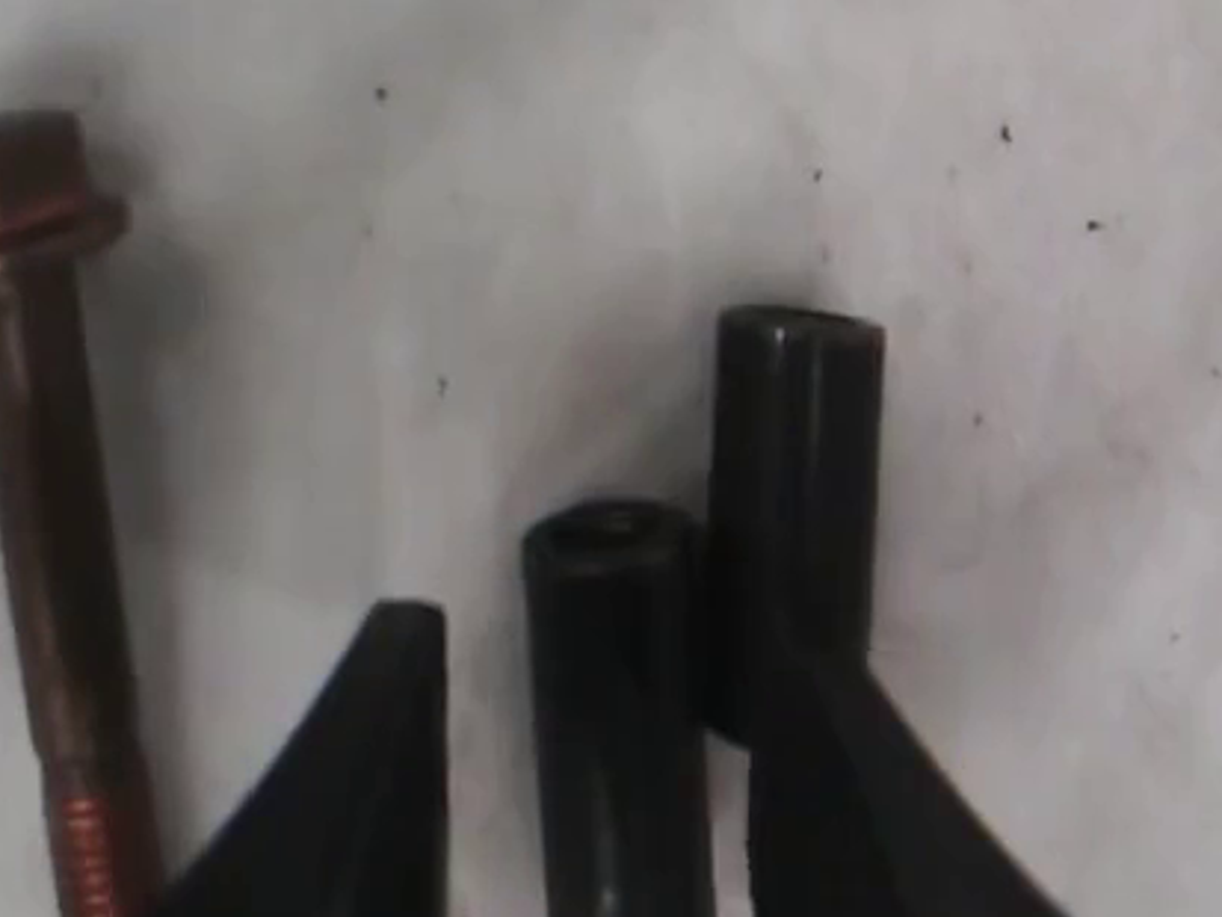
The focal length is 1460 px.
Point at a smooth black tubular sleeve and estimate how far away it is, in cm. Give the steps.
Pixel: (613, 563)
Edges: (536, 750), (701, 742)
Size in the image = √((701 − 536)² + (750 − 742)²) = 165 px
Real size ≈ 1.5 cm
Depth = focal length × real size / size in the image = 1460 × 1.5 / 165 = 13.3 cm
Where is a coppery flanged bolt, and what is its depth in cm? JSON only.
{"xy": [7, 202], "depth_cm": 11.3}
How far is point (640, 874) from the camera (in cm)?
13.4
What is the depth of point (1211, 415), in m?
0.16
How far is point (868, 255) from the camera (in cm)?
14.7
